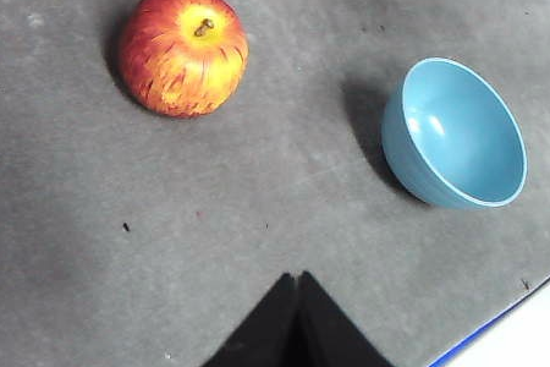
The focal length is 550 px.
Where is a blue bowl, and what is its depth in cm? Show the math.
Location: (456, 135)
Opposite edges: (380, 133), (520, 133)
Size in pixels = 520 - 380 = 140 px
Actual size ≈ 11.6 cm
Depth = focal length * actual size / size in pixels = 550 * 11.6 / 140 = 45.6 cm
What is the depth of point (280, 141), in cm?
39.1
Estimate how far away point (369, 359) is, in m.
0.082
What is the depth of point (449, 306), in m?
0.405
